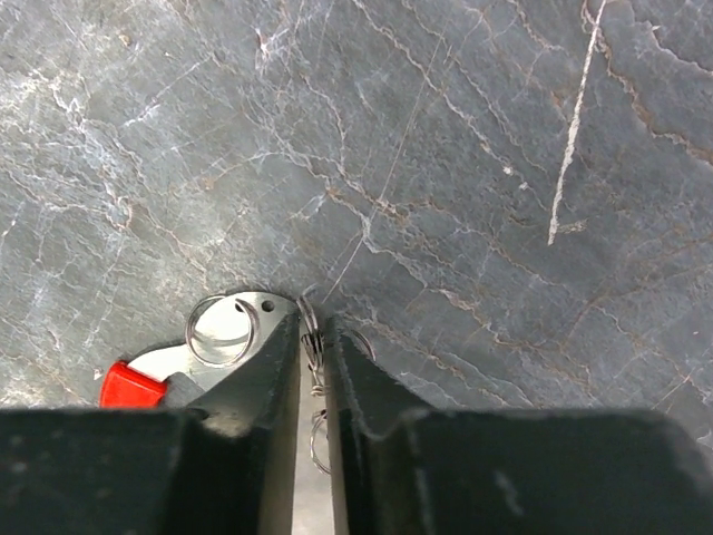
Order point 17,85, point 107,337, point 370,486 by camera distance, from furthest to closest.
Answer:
point 107,337 → point 17,85 → point 370,486

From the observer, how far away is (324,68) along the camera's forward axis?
0.435ft

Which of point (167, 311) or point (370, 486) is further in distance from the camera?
point (167, 311)

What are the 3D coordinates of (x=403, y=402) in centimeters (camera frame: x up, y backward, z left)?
(-2.3, -8.3, -0.8)

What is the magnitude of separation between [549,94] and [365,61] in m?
0.053

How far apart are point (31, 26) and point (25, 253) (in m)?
0.067

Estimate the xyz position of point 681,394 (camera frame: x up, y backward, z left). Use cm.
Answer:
(-4.5, -17.8, -11.4)

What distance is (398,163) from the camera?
0.143m

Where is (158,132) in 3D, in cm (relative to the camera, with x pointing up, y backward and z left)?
(3.9, -13.5, 5.7)

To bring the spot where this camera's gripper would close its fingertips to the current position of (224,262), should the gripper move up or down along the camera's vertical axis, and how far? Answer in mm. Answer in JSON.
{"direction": "up", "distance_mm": 19}

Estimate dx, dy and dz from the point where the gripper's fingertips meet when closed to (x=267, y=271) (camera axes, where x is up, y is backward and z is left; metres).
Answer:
(0.016, -0.003, 0.014)

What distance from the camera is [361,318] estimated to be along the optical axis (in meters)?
0.160

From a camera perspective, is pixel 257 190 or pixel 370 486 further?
pixel 257 190

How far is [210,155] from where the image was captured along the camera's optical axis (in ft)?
0.454

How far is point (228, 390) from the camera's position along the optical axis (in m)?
0.086

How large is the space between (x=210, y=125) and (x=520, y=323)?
117 millimetres

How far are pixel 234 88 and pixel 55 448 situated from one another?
0.394 ft

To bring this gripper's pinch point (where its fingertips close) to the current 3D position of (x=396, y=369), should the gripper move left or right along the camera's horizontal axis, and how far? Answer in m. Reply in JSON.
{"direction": "right", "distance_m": 0.028}

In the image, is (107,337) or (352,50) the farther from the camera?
(107,337)

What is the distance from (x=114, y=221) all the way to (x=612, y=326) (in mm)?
165

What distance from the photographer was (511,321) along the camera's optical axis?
0.164m

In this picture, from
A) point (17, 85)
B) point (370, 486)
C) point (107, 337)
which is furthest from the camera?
point (107, 337)

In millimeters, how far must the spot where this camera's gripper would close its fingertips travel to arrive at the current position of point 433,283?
41

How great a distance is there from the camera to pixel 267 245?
0.489 feet

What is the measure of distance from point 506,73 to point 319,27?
0.174 feet

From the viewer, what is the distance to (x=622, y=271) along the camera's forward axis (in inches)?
6.31

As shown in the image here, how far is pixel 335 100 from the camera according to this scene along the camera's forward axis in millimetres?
136
